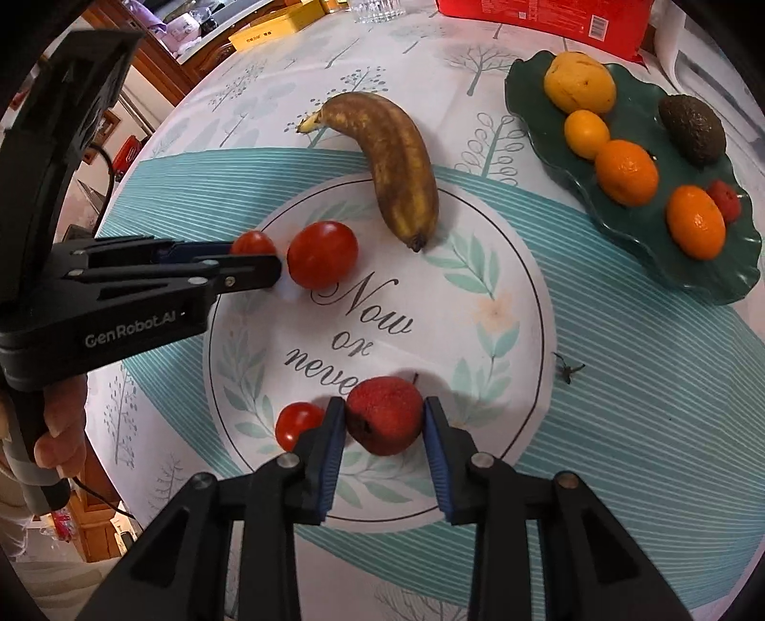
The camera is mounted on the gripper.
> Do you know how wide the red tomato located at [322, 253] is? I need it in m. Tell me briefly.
About 0.038 m across.
